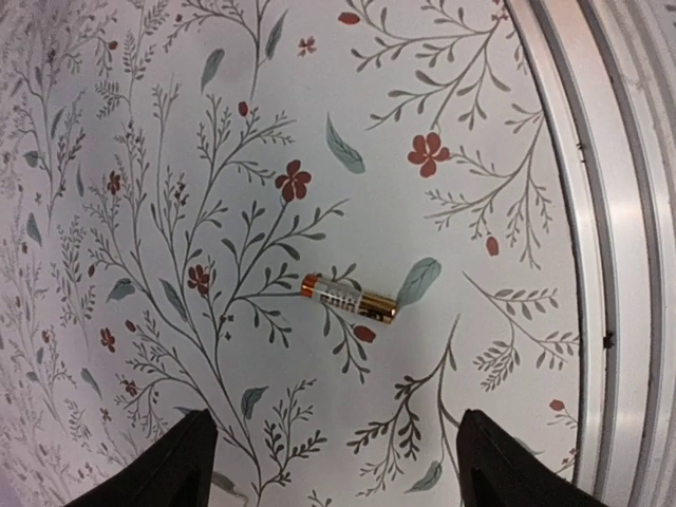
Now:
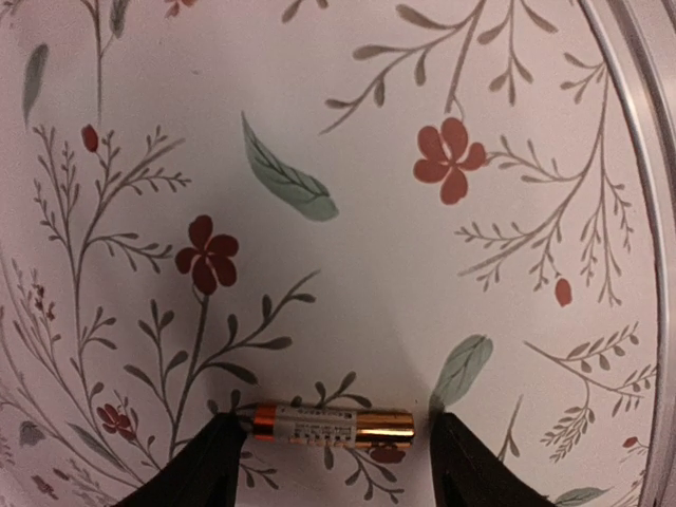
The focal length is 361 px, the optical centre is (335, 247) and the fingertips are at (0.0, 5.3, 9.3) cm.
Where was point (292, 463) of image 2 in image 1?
[303, 325]
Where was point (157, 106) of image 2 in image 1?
[285, 100]
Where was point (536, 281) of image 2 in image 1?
[473, 233]
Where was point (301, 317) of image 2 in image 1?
[334, 223]
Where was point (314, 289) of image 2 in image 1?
[344, 209]
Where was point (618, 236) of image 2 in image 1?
[538, 220]
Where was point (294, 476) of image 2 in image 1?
[301, 338]
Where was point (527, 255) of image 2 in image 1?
[468, 215]
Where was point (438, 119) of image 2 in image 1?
[426, 132]
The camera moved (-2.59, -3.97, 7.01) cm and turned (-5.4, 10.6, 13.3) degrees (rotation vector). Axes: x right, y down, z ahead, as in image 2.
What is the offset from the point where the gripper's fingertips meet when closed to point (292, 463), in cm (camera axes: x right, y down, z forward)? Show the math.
Same point in image 1: (303, 325)
Lens distortion: too large to triangulate
Estimated depth ≈ 9.8 cm
Right of the camera ≈ -1.3 cm
Down from the camera ≈ 6.7 cm
Offset = (right, down, depth) − fingertips = (-1.3, 6.7, 9.8) − (0.0, 5.3, 9.3) = (-1.3, 1.4, 0.5) cm
Between the fingers? maybe
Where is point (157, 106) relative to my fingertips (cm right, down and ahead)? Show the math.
Same point in image 1: (285, 100)
Lens distortion: too large to triangulate
Estimated depth ≈ 7.9 cm
Right of the camera ≈ -4.5 cm
Down from the camera ≈ -3.6 cm
Offset = (right, down, depth) − fingertips = (-4.5, -3.6, 7.9) − (0.0, 5.3, 9.3) = (-4.5, -8.9, -1.4) cm
Between the fingers? no
